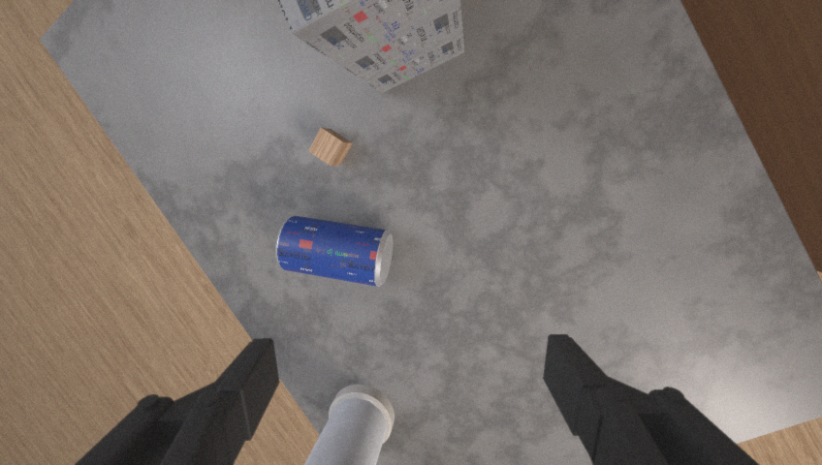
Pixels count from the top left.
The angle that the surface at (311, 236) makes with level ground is 37°.
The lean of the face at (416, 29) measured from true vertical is 0°.
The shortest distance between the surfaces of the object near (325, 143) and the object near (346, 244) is 63 mm.
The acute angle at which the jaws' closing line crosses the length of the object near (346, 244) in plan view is 7°.
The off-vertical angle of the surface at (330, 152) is 89°.
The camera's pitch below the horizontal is 74°.
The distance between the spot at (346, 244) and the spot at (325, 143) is 115 mm.
